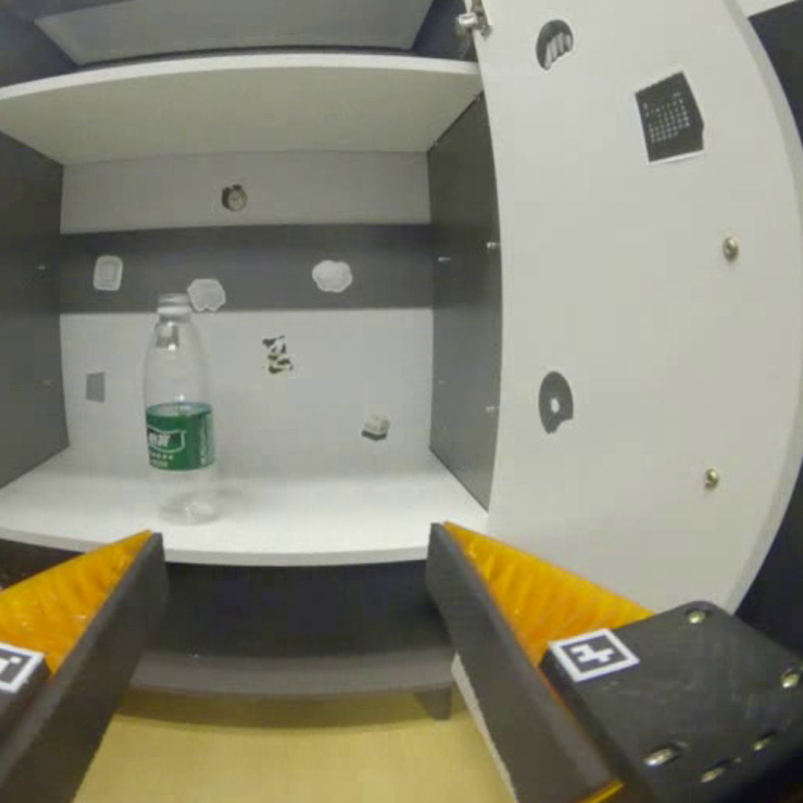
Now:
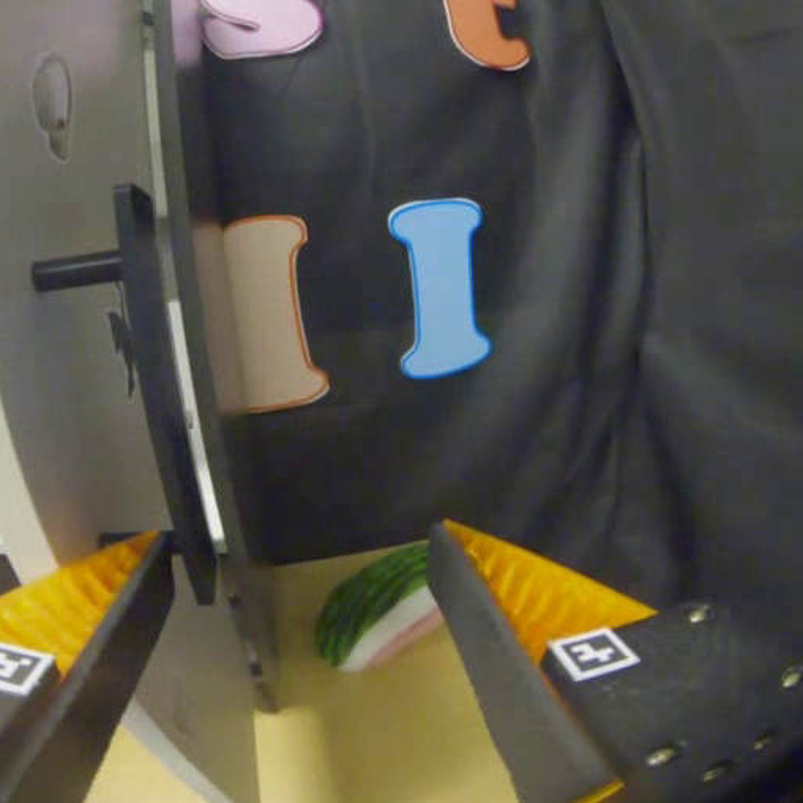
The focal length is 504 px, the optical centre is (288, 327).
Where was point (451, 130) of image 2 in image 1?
hidden
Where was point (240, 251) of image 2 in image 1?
hidden
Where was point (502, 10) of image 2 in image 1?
hidden
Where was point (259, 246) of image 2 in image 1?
hidden
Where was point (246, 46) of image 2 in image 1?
hidden
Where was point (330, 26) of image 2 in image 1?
hidden
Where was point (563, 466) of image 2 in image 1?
hidden
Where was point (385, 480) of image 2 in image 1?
hidden
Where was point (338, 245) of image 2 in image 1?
hidden
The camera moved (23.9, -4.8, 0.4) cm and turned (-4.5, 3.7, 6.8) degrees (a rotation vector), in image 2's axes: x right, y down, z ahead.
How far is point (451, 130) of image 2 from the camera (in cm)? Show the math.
In image 1: hidden, so can't triangulate
Depth ~ 69.7 cm
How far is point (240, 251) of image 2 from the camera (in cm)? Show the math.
In image 1: hidden, so can't triangulate
Depth ~ 70.9 cm
